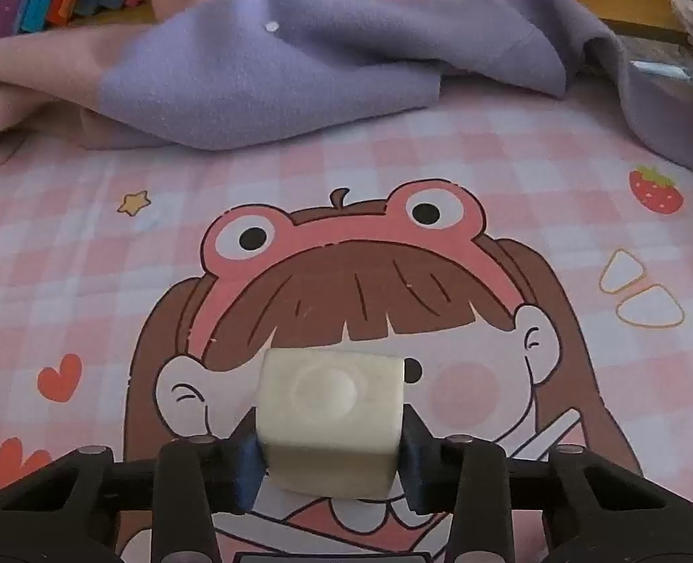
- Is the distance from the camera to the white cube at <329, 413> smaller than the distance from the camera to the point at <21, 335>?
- Yes.
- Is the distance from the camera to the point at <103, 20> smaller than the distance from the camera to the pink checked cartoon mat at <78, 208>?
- No.
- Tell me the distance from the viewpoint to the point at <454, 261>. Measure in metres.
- 0.224m or so.
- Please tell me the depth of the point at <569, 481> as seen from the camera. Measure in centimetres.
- The camera is 7.8cm from the point at <569, 481>.
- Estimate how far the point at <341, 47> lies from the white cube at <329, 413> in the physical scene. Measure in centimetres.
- I'd say 22.2cm.
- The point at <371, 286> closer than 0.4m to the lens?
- Yes.
